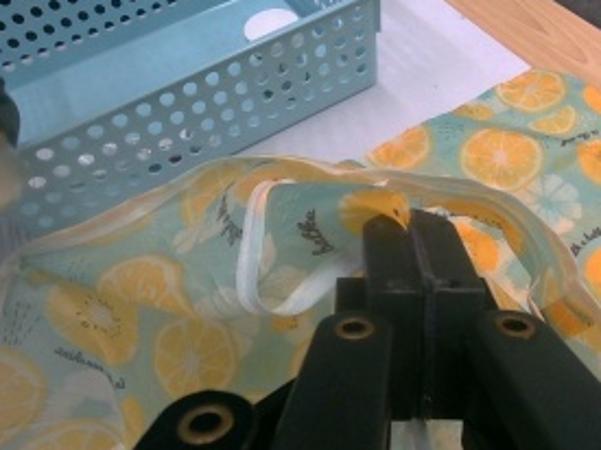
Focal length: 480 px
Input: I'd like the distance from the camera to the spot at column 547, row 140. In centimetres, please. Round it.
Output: ~30 centimetres
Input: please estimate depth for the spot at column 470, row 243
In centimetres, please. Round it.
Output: ~27 centimetres
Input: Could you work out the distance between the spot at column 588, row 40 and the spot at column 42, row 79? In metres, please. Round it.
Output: ~0.48 metres
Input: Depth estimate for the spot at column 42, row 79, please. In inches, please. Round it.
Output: ~18 inches
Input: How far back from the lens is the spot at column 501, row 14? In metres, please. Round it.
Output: ~0.42 metres
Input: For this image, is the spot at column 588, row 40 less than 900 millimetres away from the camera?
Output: yes
